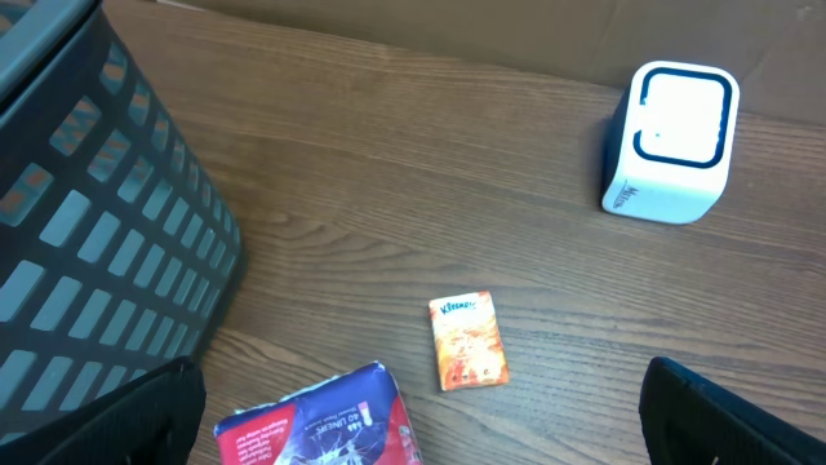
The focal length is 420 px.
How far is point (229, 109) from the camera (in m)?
0.50
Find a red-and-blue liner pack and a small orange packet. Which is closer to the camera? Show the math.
Red-and-blue liner pack: at (340, 424), depth ≈ 29.3 cm
Small orange packet: at (462, 315), depth ≈ 34.6 cm
Compare the depths: 29.3 < 34.6
Answer: red-and-blue liner pack
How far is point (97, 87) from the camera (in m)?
0.19
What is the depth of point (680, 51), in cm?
41.8
